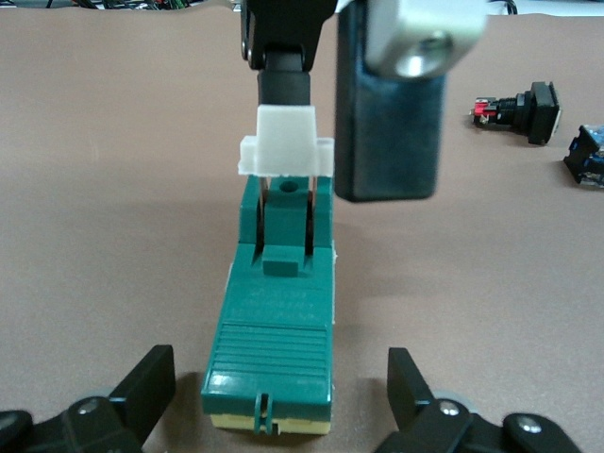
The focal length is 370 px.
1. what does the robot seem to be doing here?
it looks like it's working with a green switch-like device on the table.
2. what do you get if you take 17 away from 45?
28
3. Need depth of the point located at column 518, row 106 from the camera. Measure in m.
approx. 0.299 metres
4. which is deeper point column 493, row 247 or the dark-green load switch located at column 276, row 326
point column 493, row 247
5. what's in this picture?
a green plastic device with a white top piece sits on a brownish surface, with black gripper fingers at the bottom, a dark arm-like part at the top and a couple of small black parts off to the right.
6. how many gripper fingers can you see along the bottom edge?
there are two of them.
